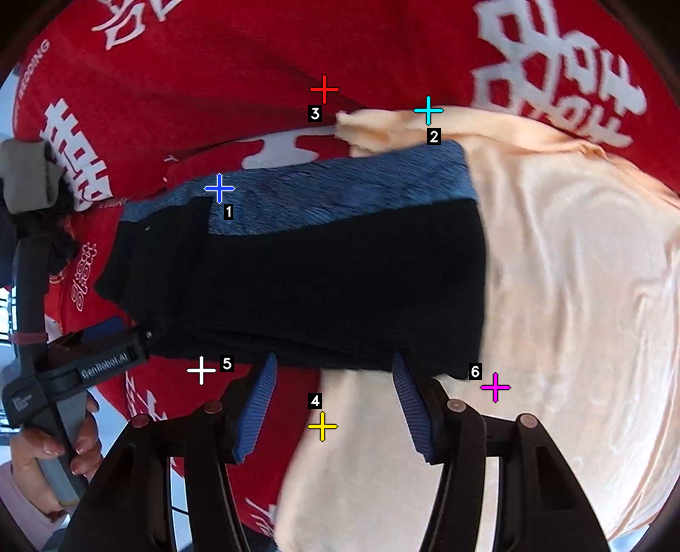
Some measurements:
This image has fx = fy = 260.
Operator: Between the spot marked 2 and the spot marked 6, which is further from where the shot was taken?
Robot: spot marked 2
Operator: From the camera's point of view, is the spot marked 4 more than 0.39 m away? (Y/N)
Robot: N.
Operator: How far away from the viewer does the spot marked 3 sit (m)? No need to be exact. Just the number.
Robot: 0.18
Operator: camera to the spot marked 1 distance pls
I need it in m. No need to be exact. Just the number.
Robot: 0.24
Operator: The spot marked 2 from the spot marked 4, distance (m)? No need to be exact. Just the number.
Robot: 0.28
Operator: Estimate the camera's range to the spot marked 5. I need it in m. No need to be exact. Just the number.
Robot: 0.23
